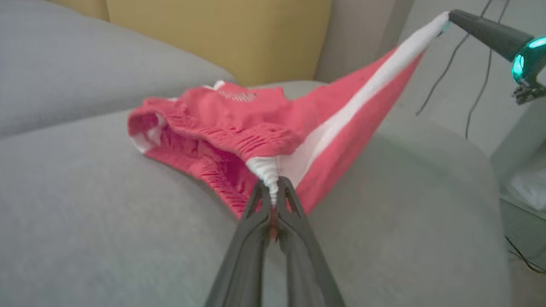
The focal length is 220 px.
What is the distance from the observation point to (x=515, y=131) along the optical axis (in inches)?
27.81

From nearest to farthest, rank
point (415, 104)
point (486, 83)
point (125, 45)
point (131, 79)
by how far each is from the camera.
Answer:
1. point (131, 79)
2. point (125, 45)
3. point (486, 83)
4. point (415, 104)

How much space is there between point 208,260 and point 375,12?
0.862 metres

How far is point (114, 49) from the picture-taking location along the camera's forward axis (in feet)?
1.831

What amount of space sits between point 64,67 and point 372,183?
576mm

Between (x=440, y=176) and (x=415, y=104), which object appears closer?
(x=440, y=176)

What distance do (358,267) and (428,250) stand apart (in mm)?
84

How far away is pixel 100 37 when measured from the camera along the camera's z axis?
0.629 metres

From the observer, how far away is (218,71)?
0.673 metres

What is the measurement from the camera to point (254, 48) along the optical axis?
0.660 metres

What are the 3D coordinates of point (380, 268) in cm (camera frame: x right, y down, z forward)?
(8.0, 8.5, 15.9)

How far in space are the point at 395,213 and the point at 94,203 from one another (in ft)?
0.833

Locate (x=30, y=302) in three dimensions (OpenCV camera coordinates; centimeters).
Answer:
(-11.6, 7.1, 9.5)

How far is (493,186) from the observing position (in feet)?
1.131

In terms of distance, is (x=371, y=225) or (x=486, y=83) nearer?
(x=371, y=225)

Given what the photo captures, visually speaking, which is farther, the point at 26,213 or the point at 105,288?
the point at 26,213

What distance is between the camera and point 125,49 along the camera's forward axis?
574 millimetres

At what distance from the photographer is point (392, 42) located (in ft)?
2.718

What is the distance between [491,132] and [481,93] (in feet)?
0.475

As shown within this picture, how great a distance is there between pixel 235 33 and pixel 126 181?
63.1 cm

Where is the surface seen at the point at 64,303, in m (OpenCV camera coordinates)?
(-0.101, 0.072, 0.098)

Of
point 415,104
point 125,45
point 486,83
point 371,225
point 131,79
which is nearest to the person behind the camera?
point 371,225

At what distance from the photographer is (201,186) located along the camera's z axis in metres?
0.180
